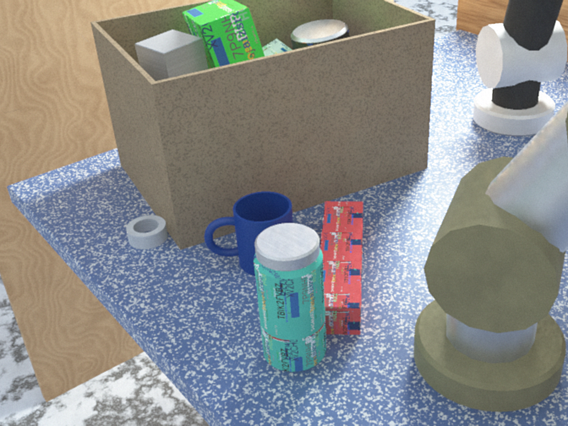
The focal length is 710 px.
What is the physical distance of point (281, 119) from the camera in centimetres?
87.1

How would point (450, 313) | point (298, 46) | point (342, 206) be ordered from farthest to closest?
point (298, 46), point (342, 206), point (450, 313)

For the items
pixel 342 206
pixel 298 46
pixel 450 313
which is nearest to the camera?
pixel 450 313

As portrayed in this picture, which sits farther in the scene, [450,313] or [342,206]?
[342,206]

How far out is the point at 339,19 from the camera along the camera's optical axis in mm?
1116

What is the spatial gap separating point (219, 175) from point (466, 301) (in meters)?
0.376

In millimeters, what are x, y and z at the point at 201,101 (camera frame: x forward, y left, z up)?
(810, 93, 126)

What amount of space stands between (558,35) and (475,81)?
0.251 metres

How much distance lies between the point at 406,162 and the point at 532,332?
0.403 m

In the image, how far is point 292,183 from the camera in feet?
3.036

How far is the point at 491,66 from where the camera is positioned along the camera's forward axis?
3.516 ft

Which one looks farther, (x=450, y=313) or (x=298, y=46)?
(x=298, y=46)

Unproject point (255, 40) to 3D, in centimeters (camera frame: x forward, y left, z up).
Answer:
(90.1, 3.6, 21.7)

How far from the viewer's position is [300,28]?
3.444ft

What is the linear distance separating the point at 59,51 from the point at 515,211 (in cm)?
94.5

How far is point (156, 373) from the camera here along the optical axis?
5.255 feet

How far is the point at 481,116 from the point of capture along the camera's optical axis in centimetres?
111.3

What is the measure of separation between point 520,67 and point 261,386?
2.101 feet

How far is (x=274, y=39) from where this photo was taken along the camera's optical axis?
1104 millimetres

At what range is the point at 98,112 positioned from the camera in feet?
4.423

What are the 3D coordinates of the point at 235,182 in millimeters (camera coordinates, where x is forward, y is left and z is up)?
(883, 60, 38)

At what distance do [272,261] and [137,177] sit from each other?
0.431 meters
